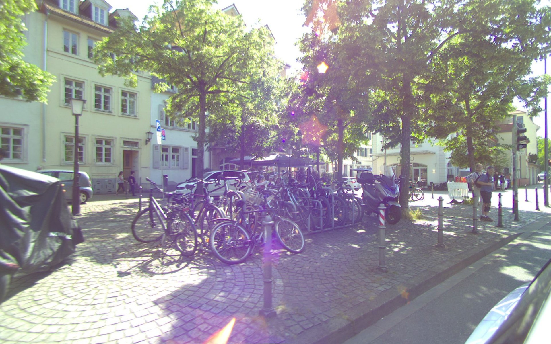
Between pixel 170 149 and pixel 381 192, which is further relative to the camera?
pixel 170 149

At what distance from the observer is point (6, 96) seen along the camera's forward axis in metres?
8.58

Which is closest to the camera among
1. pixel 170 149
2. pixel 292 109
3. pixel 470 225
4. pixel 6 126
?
pixel 470 225

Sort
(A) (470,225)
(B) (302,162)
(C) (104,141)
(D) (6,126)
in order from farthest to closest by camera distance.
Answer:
(B) (302,162) > (C) (104,141) > (D) (6,126) > (A) (470,225)

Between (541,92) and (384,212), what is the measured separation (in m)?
10.0

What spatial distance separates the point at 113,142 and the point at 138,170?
254cm

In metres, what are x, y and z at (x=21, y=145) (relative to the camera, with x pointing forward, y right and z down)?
(16.23, -14.23, -1.25)

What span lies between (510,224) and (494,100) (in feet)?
26.9

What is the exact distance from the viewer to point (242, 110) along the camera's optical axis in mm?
11661

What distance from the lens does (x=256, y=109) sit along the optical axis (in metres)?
9.38

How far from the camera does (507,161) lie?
43.4 metres

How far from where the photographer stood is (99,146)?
19.3 m

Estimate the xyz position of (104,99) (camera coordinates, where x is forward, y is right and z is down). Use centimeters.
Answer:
(2294, -1350, -541)

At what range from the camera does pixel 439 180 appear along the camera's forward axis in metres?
31.9

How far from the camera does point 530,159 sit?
45676mm

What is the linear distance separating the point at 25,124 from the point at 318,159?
67.7 ft

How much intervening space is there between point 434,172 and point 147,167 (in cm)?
2994

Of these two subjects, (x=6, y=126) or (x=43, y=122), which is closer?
(x=6, y=126)

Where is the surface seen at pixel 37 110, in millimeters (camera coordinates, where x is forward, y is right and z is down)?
(16700, -13725, -3307)

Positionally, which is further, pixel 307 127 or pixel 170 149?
pixel 170 149

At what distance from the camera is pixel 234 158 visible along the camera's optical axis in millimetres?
28696

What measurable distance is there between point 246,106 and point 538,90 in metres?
12.0

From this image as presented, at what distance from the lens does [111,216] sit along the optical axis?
28.1 ft
